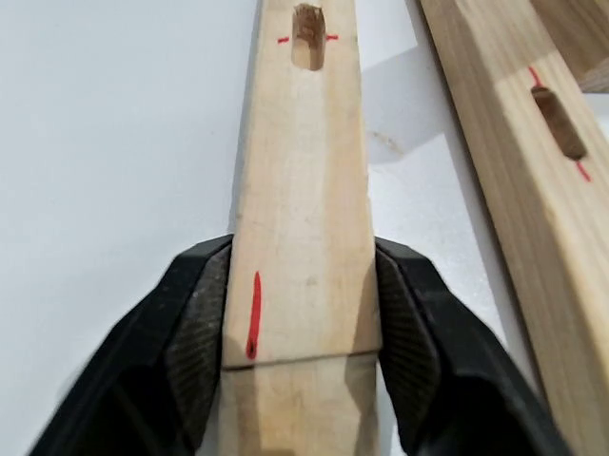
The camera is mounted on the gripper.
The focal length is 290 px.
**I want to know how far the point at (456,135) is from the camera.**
137 mm.

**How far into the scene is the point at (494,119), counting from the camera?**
116 mm.

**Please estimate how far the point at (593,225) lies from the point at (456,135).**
68 mm.

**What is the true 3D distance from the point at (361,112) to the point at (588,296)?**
89 mm.

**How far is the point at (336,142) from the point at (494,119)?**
69 mm.

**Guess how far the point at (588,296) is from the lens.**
80 mm.

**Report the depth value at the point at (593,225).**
89 mm.

